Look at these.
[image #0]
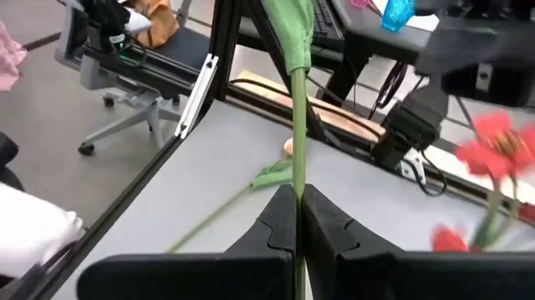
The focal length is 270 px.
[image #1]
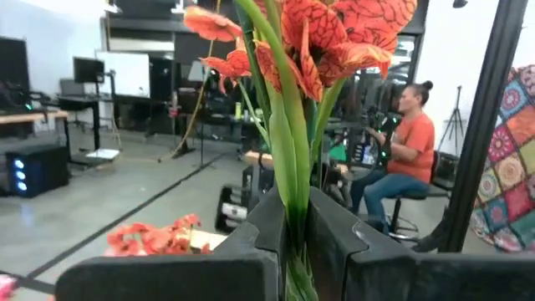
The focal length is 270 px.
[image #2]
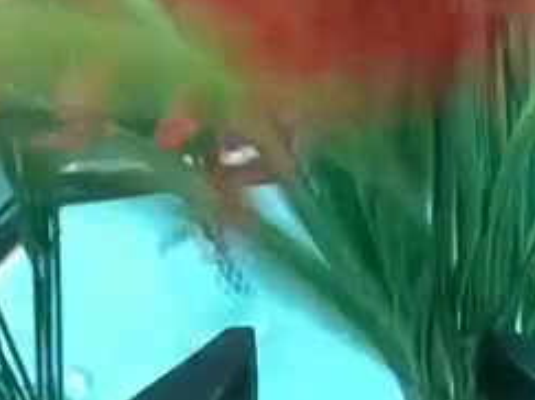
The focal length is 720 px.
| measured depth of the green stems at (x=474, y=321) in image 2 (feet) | 0.3 |
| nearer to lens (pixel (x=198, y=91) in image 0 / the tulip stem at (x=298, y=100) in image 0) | tulip stem at (x=298, y=100) in image 0 |
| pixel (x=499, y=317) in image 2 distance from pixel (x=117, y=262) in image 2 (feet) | 1.9 |
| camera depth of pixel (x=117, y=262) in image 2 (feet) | 2.1 |
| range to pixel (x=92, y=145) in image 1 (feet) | 13.7 |
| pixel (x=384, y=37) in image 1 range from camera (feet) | 0.3 |
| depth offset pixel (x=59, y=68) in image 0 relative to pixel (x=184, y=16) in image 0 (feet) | 1.1 |
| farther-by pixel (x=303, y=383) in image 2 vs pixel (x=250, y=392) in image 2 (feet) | 1.1 |
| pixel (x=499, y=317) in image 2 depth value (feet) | 0.3 |
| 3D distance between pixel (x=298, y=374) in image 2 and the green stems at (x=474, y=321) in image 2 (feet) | 1.2 |
